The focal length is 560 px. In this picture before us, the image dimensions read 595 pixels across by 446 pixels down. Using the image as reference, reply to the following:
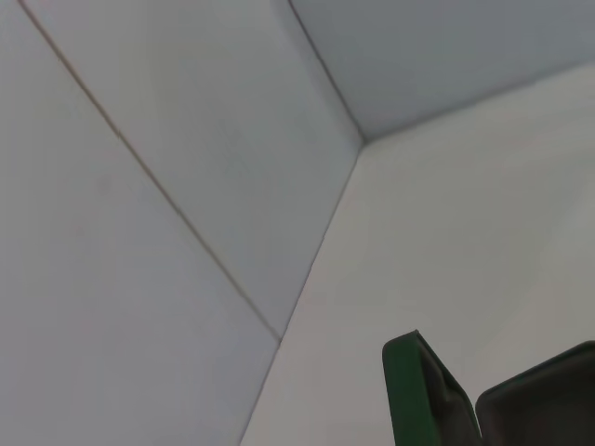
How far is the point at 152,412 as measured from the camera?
0.369 meters

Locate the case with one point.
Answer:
(409,389)

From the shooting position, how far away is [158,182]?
41.4 cm

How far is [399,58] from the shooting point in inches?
25.04

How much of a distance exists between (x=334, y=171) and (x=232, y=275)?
0.726ft

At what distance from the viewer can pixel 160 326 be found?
388 mm

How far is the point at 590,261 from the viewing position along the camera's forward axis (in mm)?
381

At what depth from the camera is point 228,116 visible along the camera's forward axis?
0.497m

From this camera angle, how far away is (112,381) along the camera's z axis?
34.9 cm

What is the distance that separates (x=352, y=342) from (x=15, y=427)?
9.67 inches

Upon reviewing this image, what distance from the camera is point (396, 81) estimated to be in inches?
25.71

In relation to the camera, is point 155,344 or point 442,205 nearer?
point 155,344

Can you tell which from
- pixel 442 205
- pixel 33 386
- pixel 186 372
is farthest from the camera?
pixel 442 205

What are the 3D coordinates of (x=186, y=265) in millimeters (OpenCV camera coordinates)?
(-78, 30, 420)

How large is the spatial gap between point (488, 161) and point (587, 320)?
22.9 centimetres

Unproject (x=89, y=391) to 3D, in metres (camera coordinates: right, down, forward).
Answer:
(-0.118, 0.097, 0.335)

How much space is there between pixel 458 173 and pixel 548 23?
0.594 feet

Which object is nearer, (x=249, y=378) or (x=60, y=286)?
(x=60, y=286)
